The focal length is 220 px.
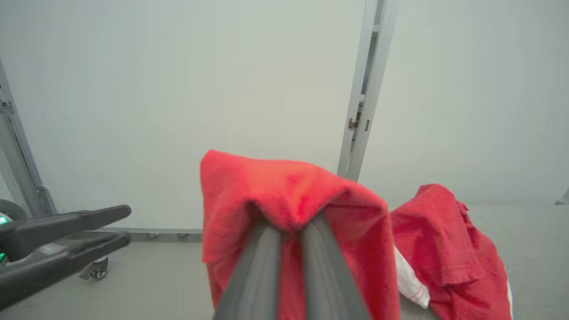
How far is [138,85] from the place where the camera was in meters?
0.57

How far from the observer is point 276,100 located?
621 millimetres

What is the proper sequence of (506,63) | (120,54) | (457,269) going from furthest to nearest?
(506,63)
(120,54)
(457,269)

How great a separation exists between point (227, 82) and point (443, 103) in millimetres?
647

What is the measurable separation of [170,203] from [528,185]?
1319 mm

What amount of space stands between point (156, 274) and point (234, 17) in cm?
77.9

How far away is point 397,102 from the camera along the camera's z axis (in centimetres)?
64.7

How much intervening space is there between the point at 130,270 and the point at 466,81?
3.902 feet

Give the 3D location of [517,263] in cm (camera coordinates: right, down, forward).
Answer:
(36.5, 16.3, 32.1)

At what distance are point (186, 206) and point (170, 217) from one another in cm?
7.6

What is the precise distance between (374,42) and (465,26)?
0.25 m

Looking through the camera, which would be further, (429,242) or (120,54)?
(120,54)

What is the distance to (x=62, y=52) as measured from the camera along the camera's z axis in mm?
522

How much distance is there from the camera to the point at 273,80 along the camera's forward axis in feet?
1.96

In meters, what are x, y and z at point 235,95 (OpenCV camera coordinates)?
(-0.135, -0.178, 0.606)

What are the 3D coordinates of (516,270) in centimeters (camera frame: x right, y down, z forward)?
(34.9, 16.7, 30.8)

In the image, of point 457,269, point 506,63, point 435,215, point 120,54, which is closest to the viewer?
point 457,269

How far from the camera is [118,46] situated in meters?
0.53

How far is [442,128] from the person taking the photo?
0.69 meters

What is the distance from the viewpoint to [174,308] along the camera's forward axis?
58.2 centimetres

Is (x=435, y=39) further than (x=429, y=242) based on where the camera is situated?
Yes

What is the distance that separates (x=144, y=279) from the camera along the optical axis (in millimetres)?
654

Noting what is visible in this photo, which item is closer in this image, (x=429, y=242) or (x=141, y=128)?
(x=429, y=242)
